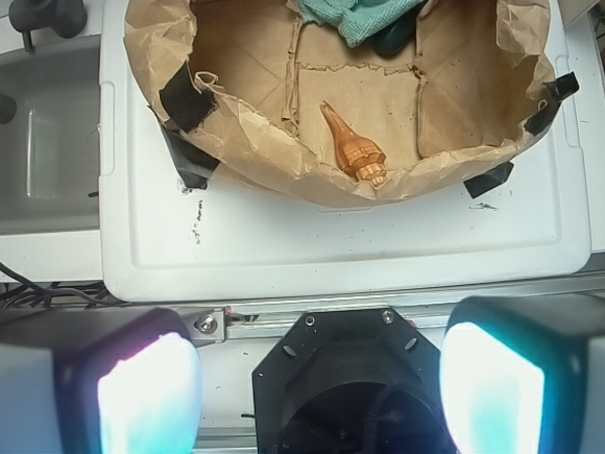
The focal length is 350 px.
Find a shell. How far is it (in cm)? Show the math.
Position in the image: (361, 159)
Opposite edges: (336, 161), (358, 135)
Apparent size = sqrt((358 - 336)^2 + (161 - 135)^2) = 34 px
Actual size ≈ 2.6 cm
Depth = focal length * actual size / apparent size = 350 * 2.6 / 34 = 26.8 cm
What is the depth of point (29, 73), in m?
0.33
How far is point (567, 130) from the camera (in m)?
0.29
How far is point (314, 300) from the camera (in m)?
0.28
